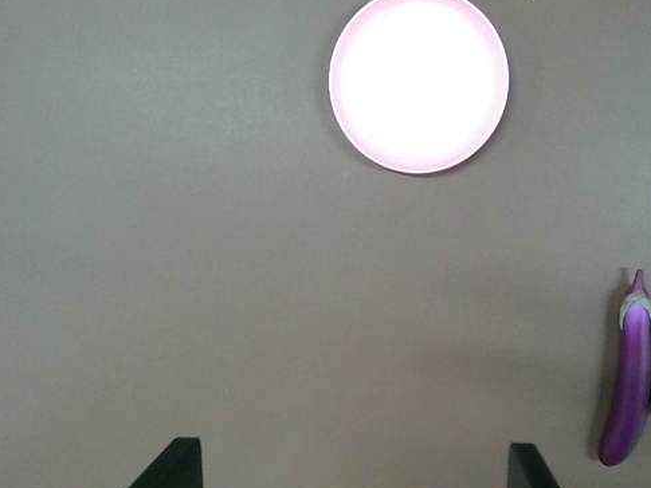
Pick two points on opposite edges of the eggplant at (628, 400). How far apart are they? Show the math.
True size ≈ 22.1 cm
Opposite edges: (618, 463), (646, 289)
Size in pixels = sqrt((646 - 618)^2 + (463 - 289)^2) = 176 px
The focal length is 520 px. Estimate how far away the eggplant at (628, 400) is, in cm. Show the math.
Distance = focal length * true size / size in pixels = 520 * 22.1 / 176 = 65.3 cm
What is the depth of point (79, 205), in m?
0.62
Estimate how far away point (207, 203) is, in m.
0.62
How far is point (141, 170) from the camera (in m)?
0.62
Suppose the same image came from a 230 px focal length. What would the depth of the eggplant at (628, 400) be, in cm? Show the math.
Distance = focal length * true size / size in pixels = 230 * 22.1 / 176 = 28.9 cm
